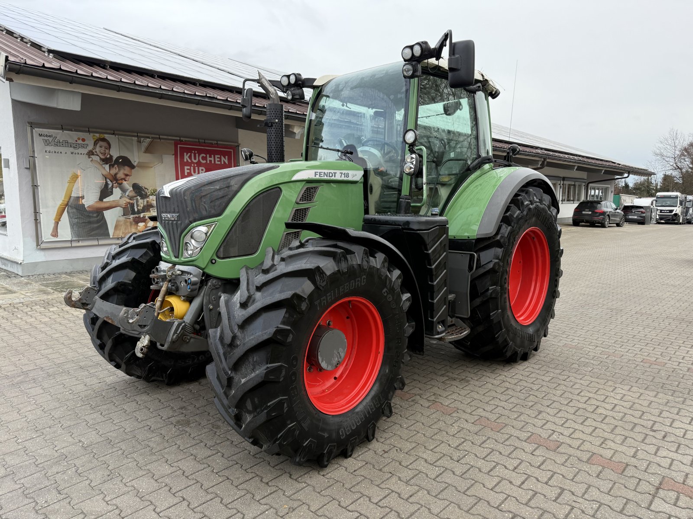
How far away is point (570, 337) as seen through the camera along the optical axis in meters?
5.18

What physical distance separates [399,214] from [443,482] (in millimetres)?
1743

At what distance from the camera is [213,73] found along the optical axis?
10.2 meters

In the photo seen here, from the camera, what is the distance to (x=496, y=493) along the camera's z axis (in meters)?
2.45

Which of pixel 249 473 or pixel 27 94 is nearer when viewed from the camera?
pixel 249 473

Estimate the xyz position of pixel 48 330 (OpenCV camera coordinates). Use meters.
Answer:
(-3.28, 0.78, 5.38)

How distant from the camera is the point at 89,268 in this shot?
877 centimetres

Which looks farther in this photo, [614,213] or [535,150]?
[614,213]

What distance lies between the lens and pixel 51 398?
362 centimetres

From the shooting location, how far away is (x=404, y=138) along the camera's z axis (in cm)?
336

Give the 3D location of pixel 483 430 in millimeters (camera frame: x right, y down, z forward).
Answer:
(864, 1080, 3094)

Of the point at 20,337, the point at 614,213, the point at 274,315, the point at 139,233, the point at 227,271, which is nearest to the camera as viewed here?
the point at 274,315

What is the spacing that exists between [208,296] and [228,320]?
409 mm

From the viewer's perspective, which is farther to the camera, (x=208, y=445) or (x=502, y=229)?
(x=502, y=229)

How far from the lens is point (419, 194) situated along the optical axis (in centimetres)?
360

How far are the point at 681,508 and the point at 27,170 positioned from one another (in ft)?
30.3

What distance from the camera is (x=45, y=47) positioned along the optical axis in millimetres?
7574

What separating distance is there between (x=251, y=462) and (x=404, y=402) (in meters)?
1.22

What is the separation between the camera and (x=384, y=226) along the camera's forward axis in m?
3.34

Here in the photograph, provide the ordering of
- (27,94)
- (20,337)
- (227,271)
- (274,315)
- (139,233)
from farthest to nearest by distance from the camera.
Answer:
(27,94) > (20,337) > (139,233) > (227,271) > (274,315)

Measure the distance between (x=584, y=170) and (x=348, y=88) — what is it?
1100 inches

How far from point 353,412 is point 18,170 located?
25.3 feet

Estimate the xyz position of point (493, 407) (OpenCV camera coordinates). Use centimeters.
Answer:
(103, 104, 343)
